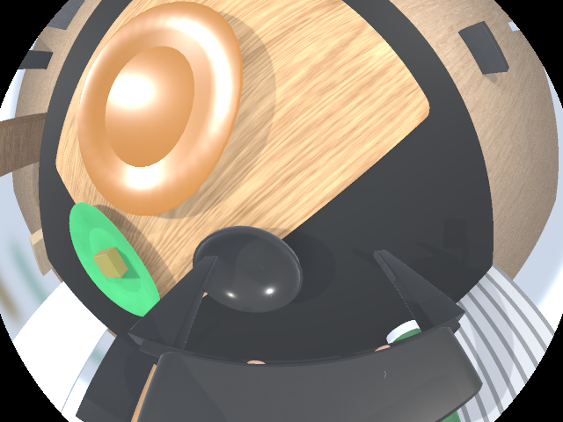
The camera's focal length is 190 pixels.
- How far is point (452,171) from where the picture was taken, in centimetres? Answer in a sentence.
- The estimated depth of point (452,171) from the camera is 17.5 cm.
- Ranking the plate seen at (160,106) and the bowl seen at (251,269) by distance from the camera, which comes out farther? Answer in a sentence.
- From the camera's viewpoint, the farther of the plate seen at (160,106) and the bowl seen at (251,269) is the bowl.
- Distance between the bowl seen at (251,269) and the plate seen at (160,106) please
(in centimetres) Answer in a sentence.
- The 3D distance between the bowl seen at (251,269) and the plate seen at (160,106) comes to 22.5 cm.
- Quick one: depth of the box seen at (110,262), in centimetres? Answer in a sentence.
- The box seen at (110,262) lies at roughly 21.2 cm from the camera.
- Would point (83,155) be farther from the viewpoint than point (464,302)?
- no
